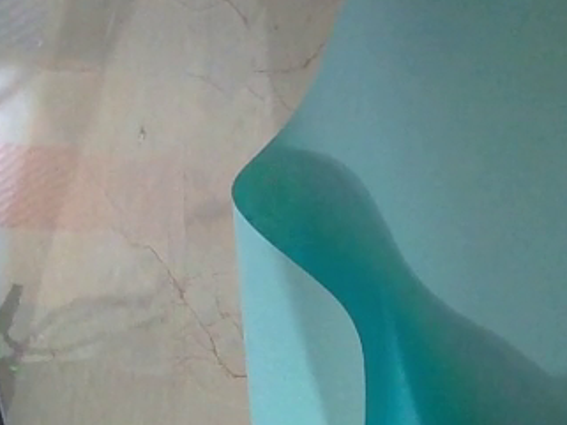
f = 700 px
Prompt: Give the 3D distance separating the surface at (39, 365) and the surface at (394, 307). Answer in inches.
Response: 8.6 inches

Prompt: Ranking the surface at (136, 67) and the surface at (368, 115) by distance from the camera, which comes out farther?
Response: the surface at (136, 67)

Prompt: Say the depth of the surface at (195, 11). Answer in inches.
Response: 7.1 inches

